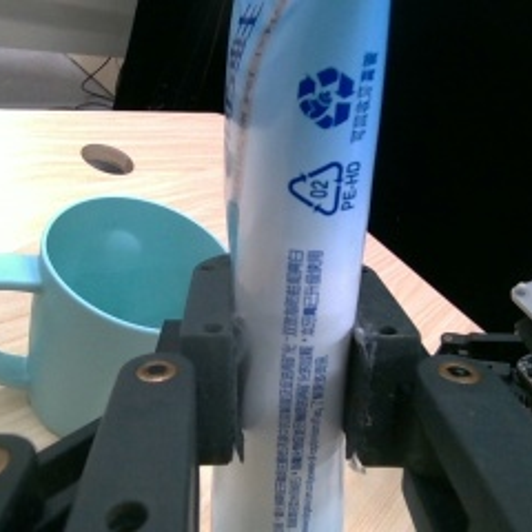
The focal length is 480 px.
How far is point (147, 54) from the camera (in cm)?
142.1
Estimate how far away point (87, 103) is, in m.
1.99
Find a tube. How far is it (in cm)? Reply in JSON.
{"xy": [304, 76], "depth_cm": 6.7}
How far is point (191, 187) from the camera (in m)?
0.48
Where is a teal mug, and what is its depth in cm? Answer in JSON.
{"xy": [105, 275], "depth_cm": 25.7}
